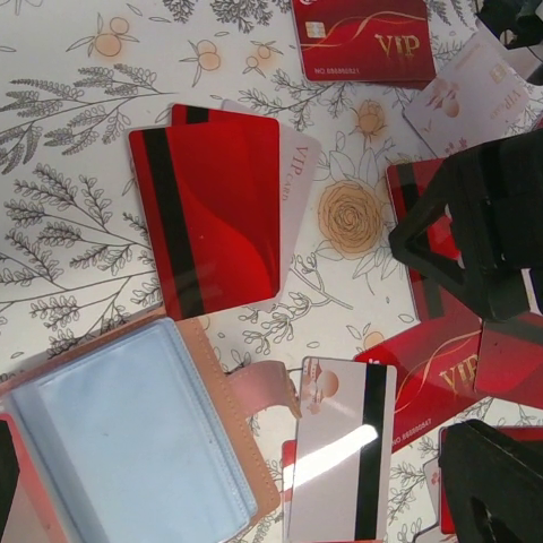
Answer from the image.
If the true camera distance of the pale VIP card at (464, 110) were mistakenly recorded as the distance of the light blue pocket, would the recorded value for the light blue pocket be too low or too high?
too high
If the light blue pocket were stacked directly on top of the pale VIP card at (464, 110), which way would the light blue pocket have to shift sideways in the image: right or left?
right
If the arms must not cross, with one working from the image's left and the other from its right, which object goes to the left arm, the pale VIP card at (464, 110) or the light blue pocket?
the light blue pocket
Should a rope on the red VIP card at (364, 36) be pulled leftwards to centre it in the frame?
yes
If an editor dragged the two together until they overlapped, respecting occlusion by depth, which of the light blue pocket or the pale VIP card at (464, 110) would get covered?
the pale VIP card
